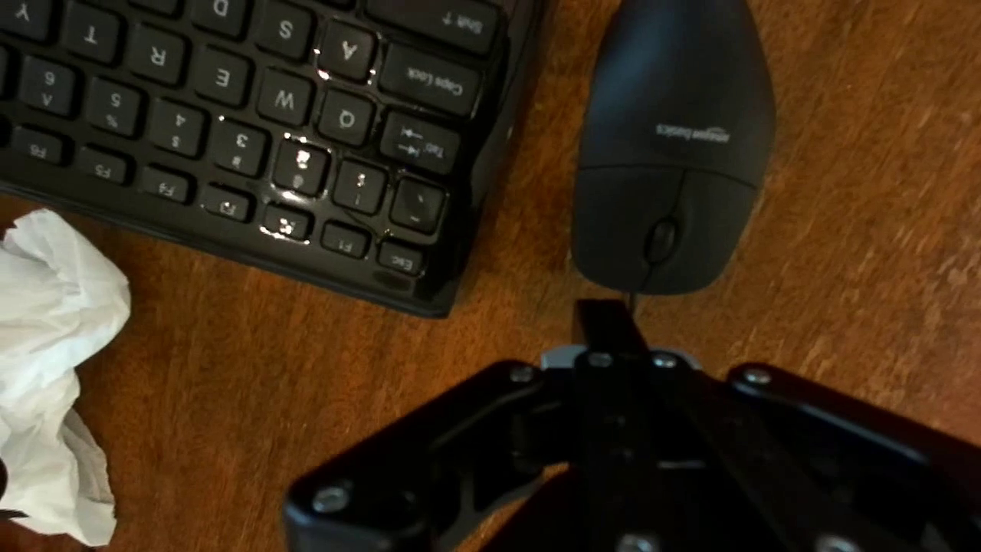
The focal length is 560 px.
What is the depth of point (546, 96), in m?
0.192
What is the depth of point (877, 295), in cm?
21.7
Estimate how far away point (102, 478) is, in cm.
23.3
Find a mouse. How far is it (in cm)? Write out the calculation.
Position in the image: (674, 123)
Opposite edges: (582, 133), (769, 156)
Apparent size = √((769 − 582)² + (156 − 133)²) = 188 px
True size ≈ 6.0 cm
Depth = focal length × true size ÷ apparent size = 560 × 6.0 ÷ 188 = 17.9 cm
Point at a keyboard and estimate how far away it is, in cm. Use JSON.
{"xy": [306, 100], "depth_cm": 16.9}
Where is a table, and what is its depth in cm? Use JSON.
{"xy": [252, 383], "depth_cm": 22.3}
